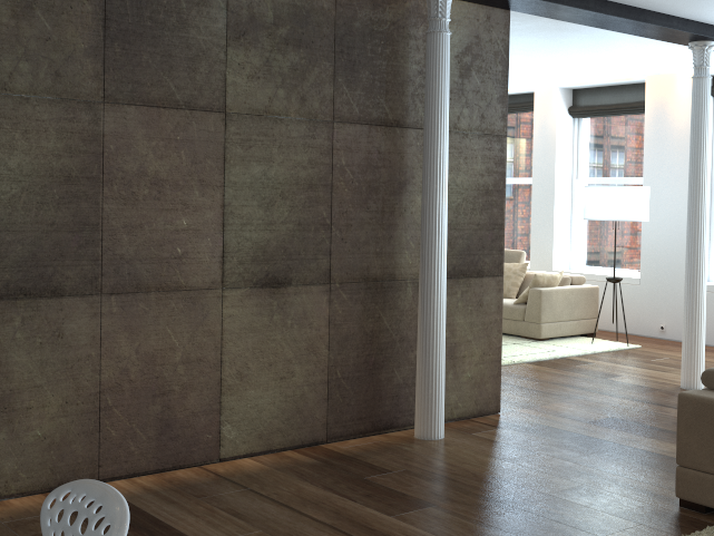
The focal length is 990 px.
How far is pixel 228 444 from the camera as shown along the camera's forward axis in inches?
229

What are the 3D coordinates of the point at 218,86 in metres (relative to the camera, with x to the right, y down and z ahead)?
(-0.78, -1.03, 5.60)

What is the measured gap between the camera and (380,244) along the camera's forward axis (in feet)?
20.9

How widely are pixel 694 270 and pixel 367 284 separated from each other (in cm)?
325

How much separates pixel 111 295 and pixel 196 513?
48.8 inches

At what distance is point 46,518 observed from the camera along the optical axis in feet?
8.19

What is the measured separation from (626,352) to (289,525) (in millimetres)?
6272

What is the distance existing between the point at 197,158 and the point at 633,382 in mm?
4641

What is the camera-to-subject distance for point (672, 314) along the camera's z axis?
1106 centimetres

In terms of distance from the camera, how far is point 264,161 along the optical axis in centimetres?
581

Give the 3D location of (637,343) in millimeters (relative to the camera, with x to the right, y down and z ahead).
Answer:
(3097, 836, 10791)

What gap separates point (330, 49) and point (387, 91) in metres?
0.51

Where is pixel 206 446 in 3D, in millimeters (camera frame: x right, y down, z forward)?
(-851, 1010, 5716)

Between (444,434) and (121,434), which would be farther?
(444,434)

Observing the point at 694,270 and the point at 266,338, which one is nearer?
the point at 266,338

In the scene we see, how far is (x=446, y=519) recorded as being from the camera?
15.7ft

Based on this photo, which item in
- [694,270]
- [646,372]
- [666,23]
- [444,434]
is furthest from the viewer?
[646,372]

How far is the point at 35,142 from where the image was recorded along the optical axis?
500 cm

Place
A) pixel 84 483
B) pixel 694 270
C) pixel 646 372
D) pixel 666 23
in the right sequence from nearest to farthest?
pixel 84 483, pixel 666 23, pixel 694 270, pixel 646 372

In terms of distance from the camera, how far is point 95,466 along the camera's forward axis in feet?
17.5

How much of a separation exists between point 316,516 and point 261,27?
2773 mm

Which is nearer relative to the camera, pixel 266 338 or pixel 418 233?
pixel 266 338

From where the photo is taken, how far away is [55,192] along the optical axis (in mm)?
5086
